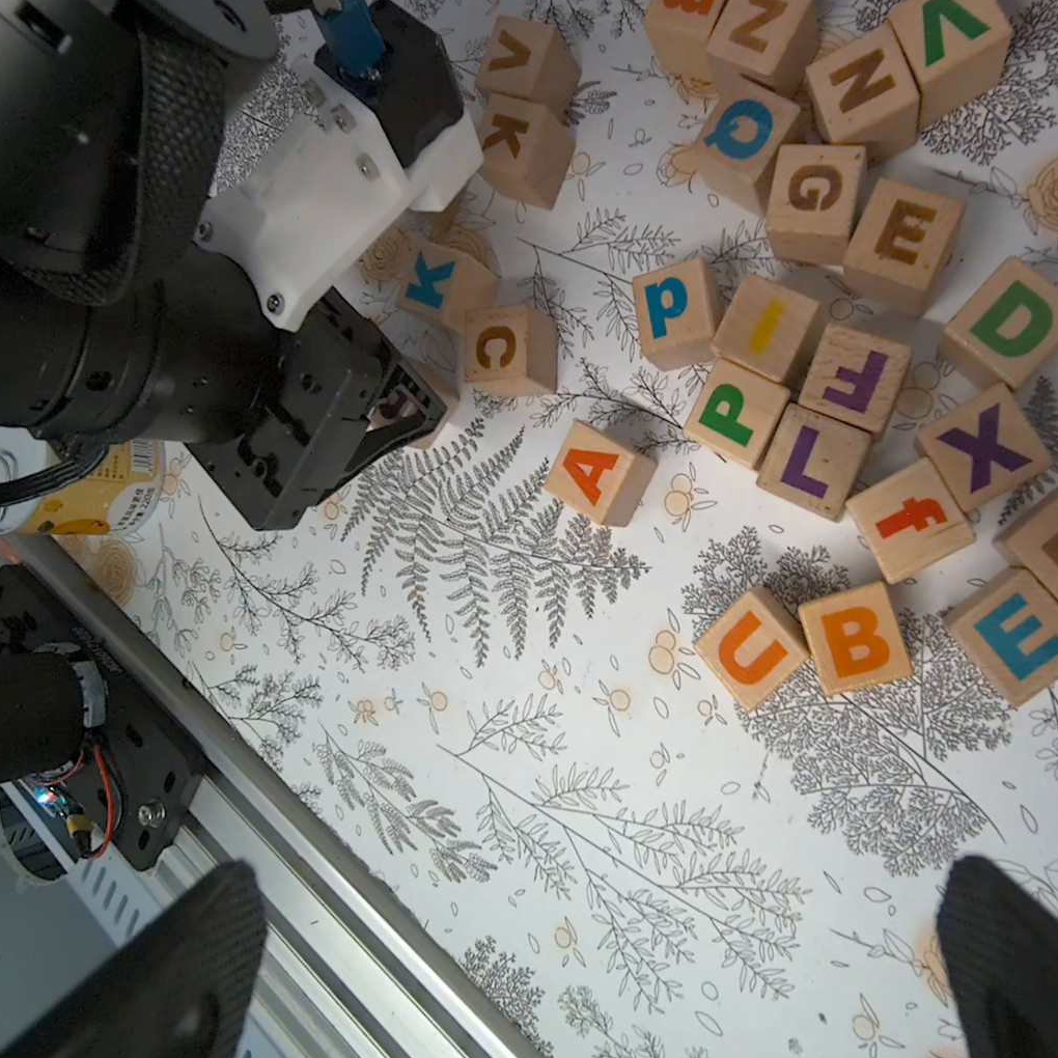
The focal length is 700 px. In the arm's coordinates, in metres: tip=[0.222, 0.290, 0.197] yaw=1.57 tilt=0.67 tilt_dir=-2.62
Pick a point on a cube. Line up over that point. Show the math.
Cube: at (1014, 321)
Where the gripper would land: (766, 707)
Gap right in the image ≈ 0.079 m
Gap up in the image ≈ 0.117 m
Image right, in the arm's axes = (cos(yaw), sin(yaw)) = (cos(1.57), sin(1.57)) = (0.001, 1.000)
Image up, in the arm's axes = (-sin(yaw), cos(yaw)) = (-1.000, 0.001)
Move = gap right * image right + gap up * image up = 0.079 * (0.001, 1.000) + 0.117 * (-1.000, 0.001) = (-0.117, 0.079) m
Target = tip + move = (0.222, 0.290) + (-0.117, 0.079) = (0.105, 0.369) m
Length of the move = sqrt((-0.117)^2 + 0.079^2) = 0.141 m
Lined up before the move (within 0.02 m)? 0.141 >= 0.02, so no
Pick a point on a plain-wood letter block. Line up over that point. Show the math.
Plain-wood letter block: at (1014, 632)
Where the gripper would land: (766, 707)
Gap right in the image ≈ 0.075 m
Gap up in the image ≈ 0.027 m
Image right, in the arm's axes = (cos(yaw), sin(yaw)) = (cos(1.57), sin(1.57)) = (0.001, 1.000)
Image up, in the arm's axes = (-sin(yaw), cos(yaw)) = (-1.000, 0.001)
Move = gap right * image right + gap up * image up = 0.075 * (0.001, 1.000) + 0.027 * (-1.000, 0.001) = (-0.027, 0.075) m
Target = tip + move = (0.222, 0.290) + (-0.027, 0.075) = (0.195, 0.365) m
Length of the move = sqrt((-0.027)^2 + 0.075^2) = 0.080 m
Lined up before the move (within 0.02 m)? 0.080 >= 0.02, so no
